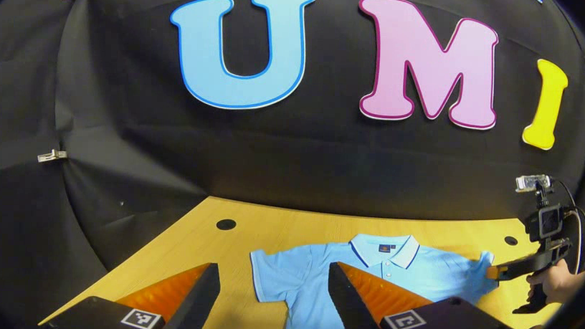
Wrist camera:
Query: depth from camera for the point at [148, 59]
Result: 44 cm
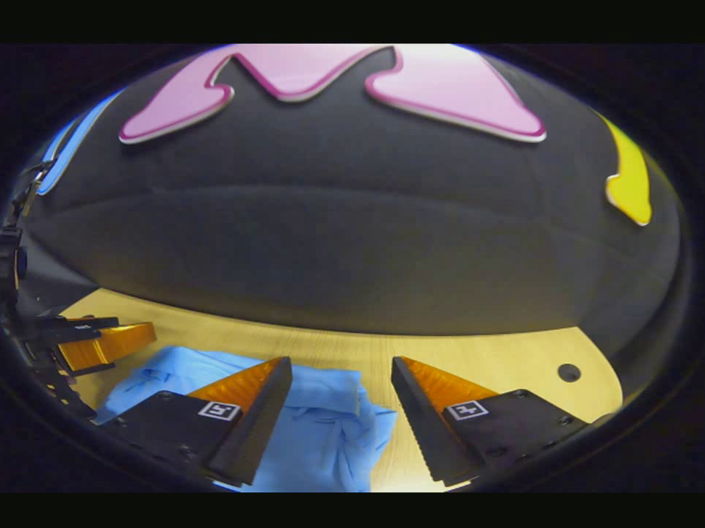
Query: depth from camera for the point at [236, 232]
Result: 23 cm
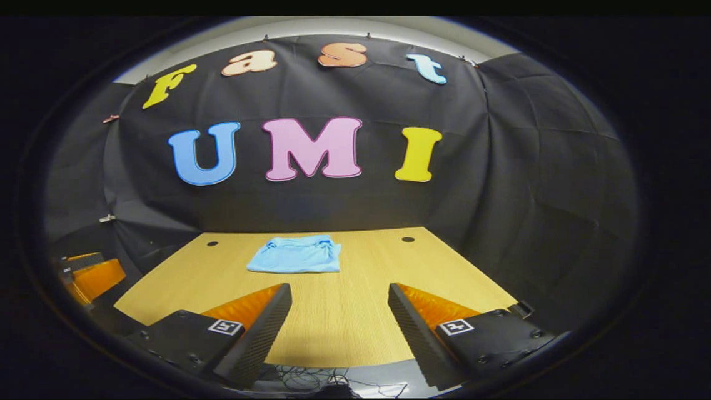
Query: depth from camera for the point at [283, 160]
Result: 40 cm
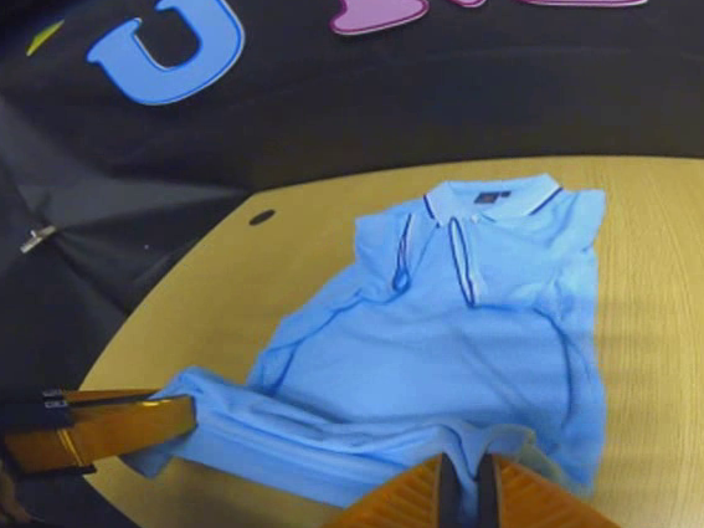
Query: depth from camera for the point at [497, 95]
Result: 51 cm
